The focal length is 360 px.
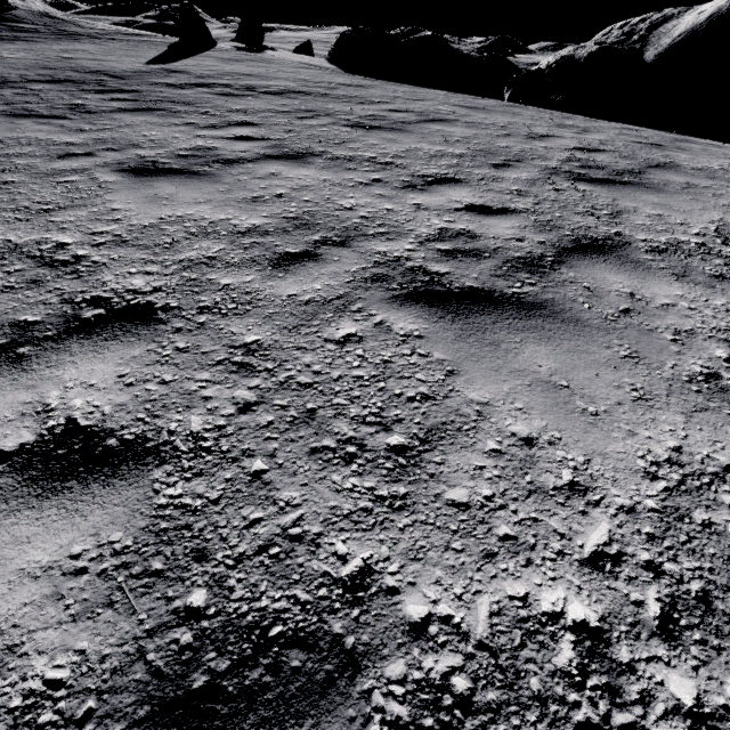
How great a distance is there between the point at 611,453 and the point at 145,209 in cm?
427

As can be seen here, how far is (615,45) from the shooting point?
16875mm

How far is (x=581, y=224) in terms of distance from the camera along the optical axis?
385 centimetres

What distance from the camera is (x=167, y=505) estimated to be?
1439mm

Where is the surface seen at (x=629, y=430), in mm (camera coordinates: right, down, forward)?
(1318, 327, 1822)

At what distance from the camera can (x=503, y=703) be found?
41.7 inches

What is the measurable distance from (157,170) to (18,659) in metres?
4.93

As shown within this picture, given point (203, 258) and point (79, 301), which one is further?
point (203, 258)

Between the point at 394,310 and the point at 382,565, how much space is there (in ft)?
5.31

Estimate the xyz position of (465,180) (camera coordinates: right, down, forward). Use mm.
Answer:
(1322, -2413, 4781)

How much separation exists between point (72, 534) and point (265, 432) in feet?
2.54

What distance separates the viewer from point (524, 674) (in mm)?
1107

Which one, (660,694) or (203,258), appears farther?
(203,258)

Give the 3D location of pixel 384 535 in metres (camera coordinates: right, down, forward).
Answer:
(0.08, 0.65, 1.39)

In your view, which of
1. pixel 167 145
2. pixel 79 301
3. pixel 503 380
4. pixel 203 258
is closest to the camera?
pixel 503 380

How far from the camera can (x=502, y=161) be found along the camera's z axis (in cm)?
560

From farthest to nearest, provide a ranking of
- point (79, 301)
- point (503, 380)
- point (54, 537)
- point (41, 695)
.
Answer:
point (79, 301) → point (503, 380) → point (54, 537) → point (41, 695)

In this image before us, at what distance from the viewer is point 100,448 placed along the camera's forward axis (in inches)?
63.6

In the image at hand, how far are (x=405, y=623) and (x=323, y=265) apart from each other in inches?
95.7

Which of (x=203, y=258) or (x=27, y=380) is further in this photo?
(x=203, y=258)

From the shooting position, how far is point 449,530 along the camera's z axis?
4.65 feet

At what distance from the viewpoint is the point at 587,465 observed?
166 cm

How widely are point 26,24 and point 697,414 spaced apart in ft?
97.7
